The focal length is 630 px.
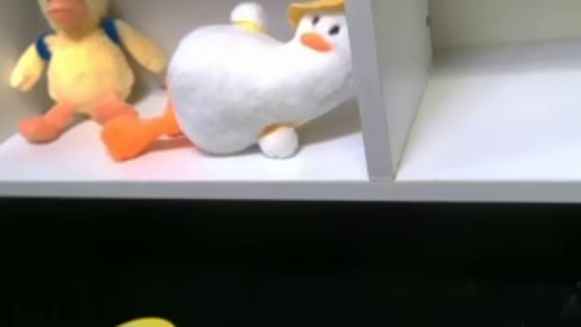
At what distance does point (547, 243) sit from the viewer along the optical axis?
39.0 cm

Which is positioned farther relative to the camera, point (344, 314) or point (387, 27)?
point (344, 314)

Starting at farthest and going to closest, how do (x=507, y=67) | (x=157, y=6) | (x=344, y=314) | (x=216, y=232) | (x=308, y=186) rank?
(x=157, y=6) → (x=216, y=232) → (x=507, y=67) → (x=344, y=314) → (x=308, y=186)

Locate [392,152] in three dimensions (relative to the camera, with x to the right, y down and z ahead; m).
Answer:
(0.051, -0.006, 0.318)

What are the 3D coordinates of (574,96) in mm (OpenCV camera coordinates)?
(166, -39, 371)

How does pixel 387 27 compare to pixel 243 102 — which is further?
pixel 243 102

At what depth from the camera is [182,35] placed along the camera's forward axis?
19.90 inches

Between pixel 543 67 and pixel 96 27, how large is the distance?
32.4 centimetres

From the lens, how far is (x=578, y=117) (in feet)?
1.133

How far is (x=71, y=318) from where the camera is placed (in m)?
0.406

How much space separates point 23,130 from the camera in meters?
0.459

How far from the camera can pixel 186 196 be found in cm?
36.7

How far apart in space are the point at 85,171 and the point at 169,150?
5.6 centimetres

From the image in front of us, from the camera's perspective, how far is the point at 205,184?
1.176 ft

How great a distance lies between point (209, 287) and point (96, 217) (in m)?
0.163

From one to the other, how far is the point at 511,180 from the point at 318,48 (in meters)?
0.120

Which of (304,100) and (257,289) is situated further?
(257,289)

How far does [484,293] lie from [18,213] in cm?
40.8

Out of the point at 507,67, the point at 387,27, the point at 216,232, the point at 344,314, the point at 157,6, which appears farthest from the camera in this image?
the point at 157,6

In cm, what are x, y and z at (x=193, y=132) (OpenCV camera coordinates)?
(-5.8, -1.8, 37.5)

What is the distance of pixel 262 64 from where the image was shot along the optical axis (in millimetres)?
347

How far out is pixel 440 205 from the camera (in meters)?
0.320

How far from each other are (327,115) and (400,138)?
0.239 feet
